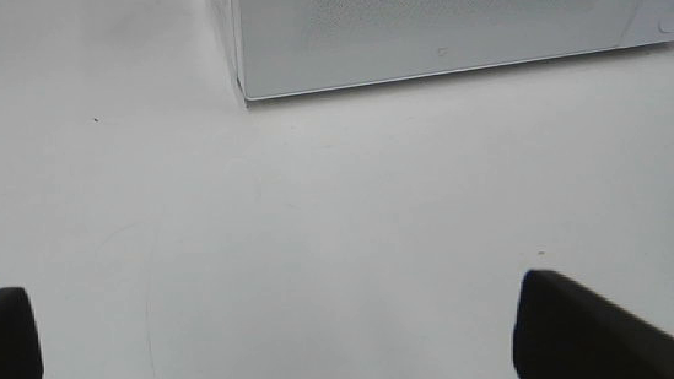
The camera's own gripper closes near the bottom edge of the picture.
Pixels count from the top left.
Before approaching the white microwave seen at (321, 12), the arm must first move two inches to the right and two inches up.
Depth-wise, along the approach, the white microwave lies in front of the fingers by sixteen inches.
